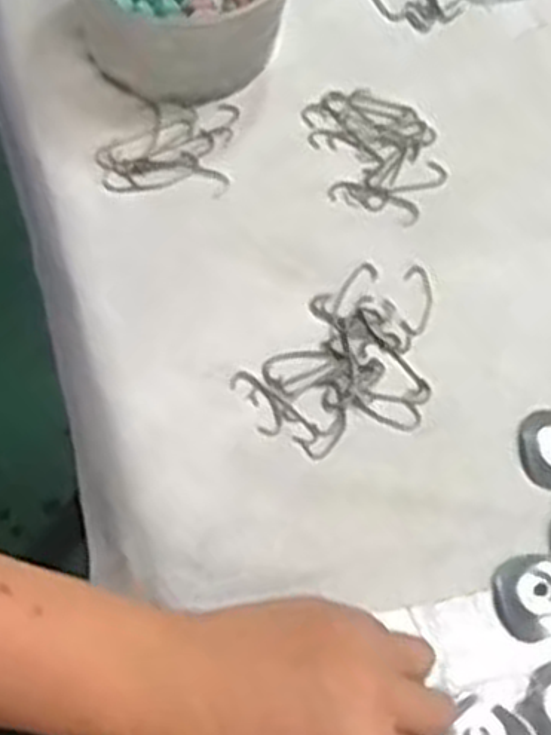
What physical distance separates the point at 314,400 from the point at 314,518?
5.6 centimetres

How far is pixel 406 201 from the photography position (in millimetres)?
560

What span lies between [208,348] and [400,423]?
0.093m

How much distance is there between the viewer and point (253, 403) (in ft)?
1.660

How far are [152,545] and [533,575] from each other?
162mm

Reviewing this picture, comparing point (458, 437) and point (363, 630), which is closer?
point (363, 630)

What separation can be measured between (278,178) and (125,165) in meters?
0.074

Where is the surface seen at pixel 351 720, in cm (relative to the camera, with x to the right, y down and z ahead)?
(2.5, 11.6, 36.1)

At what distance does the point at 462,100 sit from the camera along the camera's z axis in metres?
0.589

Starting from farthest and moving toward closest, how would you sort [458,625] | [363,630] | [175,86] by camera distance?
[175,86]
[458,625]
[363,630]

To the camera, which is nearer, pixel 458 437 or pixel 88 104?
pixel 458 437

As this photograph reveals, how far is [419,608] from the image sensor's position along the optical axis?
1.547 ft

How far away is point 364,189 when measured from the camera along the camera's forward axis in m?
0.558

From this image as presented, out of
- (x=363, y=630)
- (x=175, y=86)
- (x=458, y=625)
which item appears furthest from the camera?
(x=175, y=86)

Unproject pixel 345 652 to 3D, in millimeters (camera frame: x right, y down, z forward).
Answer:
(24, 99, 382)

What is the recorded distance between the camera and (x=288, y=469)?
494 millimetres

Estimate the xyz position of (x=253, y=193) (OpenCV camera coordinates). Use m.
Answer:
(-0.012, -0.081, 0.552)

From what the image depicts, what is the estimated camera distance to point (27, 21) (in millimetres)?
595

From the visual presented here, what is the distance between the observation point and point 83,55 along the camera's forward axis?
1.911 feet

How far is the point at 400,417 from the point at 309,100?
175mm

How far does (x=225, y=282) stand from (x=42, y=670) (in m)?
0.225

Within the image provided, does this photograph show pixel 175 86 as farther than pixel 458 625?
Yes

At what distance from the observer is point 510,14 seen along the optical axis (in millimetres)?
616
